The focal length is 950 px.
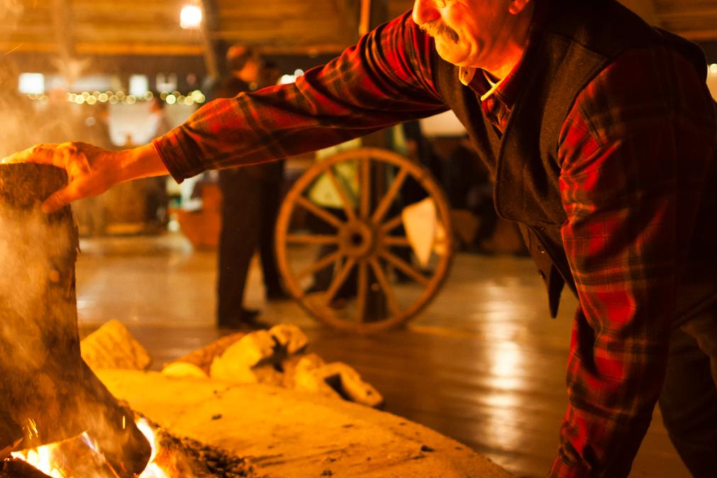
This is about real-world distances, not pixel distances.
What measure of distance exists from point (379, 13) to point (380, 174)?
0.81 m

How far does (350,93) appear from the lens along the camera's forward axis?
1636 millimetres

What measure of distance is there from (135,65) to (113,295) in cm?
507

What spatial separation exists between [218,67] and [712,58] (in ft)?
15.9

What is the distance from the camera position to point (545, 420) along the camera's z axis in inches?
117

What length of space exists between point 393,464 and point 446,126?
329 inches

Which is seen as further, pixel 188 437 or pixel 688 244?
pixel 188 437

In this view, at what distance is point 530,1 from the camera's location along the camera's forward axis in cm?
128

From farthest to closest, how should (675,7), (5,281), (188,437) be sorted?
(675,7)
(188,437)
(5,281)

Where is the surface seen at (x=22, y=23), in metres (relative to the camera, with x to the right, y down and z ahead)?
(-3.42, -2.19, 9.49)

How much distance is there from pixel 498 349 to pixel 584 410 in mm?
2793

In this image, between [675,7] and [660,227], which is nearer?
[660,227]

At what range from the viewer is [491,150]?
4.84 feet

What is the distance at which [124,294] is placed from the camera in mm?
5399

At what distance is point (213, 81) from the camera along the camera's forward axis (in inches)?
260

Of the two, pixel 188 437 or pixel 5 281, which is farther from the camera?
pixel 188 437

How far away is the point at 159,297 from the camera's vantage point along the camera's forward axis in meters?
5.33

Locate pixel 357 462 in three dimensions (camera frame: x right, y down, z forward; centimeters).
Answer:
(0, 48, 209)

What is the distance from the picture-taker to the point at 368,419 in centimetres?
239

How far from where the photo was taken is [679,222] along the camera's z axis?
3.87 feet

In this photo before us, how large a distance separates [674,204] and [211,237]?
6906mm

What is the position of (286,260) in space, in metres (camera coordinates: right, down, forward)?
(-0.34, 0.10, 4.45)

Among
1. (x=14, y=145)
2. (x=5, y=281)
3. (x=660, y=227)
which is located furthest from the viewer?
(x=14, y=145)
